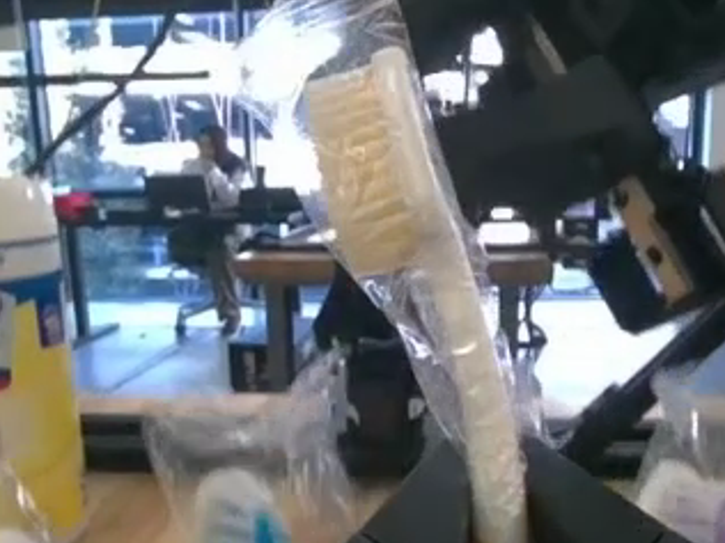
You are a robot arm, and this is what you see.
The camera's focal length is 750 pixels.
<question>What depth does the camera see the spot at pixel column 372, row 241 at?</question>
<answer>0.096 m</answer>
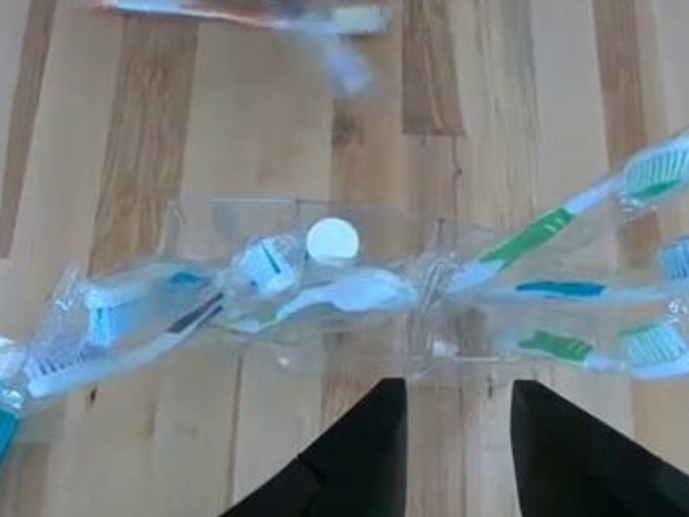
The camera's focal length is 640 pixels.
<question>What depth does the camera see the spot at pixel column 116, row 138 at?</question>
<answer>0.393 m</answer>
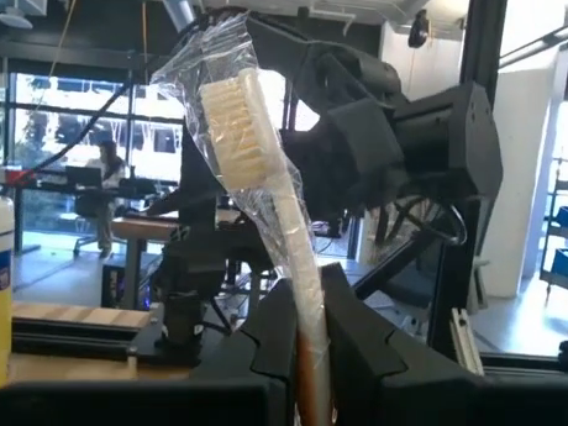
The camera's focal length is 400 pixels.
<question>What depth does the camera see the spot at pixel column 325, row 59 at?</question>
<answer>0.320 m</answer>
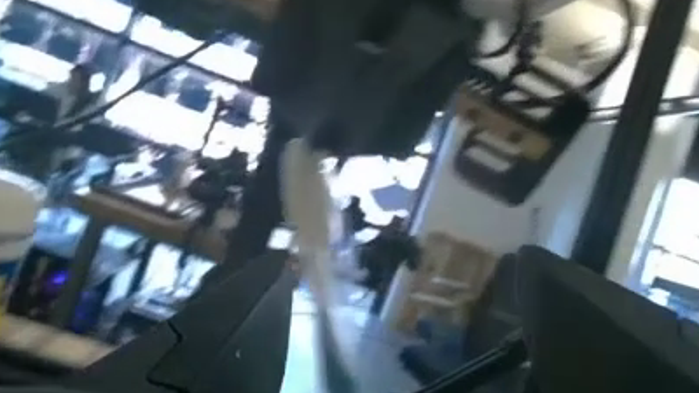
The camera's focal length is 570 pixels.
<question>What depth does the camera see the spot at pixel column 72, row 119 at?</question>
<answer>4.060 m</answer>
